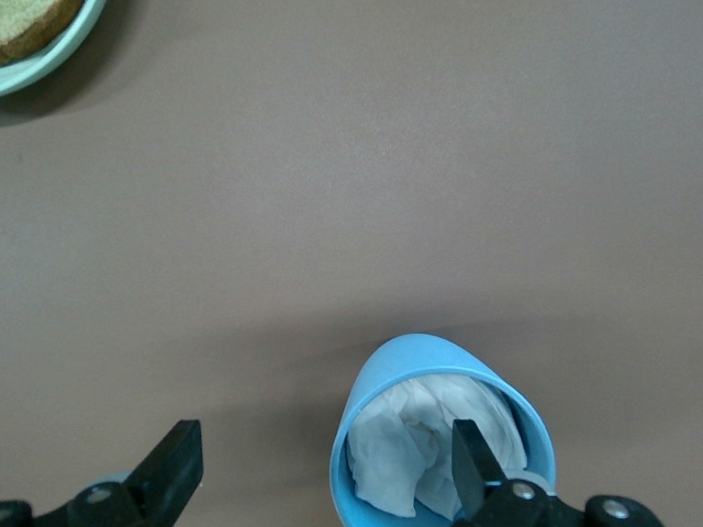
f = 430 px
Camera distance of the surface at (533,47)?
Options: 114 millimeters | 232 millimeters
232 millimeters
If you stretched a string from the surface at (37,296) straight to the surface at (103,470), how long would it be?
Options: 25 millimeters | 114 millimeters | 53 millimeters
114 millimeters
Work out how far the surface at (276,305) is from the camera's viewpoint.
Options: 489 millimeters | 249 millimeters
249 millimeters
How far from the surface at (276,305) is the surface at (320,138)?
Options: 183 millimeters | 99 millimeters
99 millimeters
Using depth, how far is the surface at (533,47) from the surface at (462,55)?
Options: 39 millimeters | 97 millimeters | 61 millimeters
39 millimeters
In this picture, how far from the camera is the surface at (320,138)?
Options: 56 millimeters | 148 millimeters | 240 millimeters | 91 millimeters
240 millimeters
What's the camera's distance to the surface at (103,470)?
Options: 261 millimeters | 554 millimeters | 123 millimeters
261 millimeters
